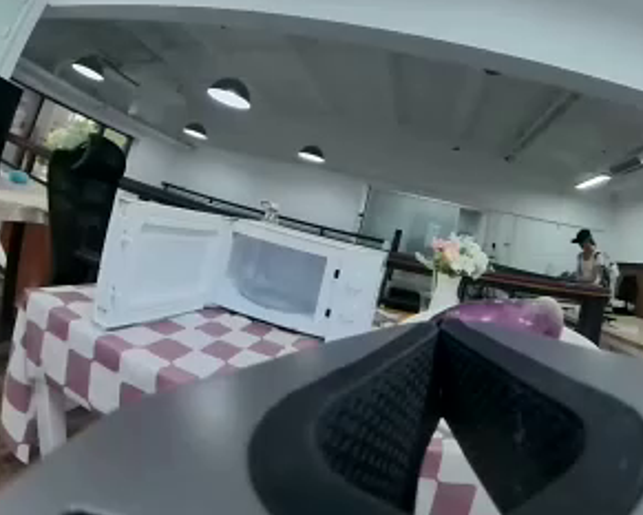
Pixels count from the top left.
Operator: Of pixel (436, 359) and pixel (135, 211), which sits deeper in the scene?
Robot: pixel (135, 211)
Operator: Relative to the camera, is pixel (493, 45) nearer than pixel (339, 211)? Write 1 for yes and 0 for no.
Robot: 1
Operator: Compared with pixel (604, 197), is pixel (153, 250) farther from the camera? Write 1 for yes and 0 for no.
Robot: 0
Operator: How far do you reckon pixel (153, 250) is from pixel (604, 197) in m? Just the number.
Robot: 5.620
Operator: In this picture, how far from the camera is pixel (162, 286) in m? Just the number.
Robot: 0.797
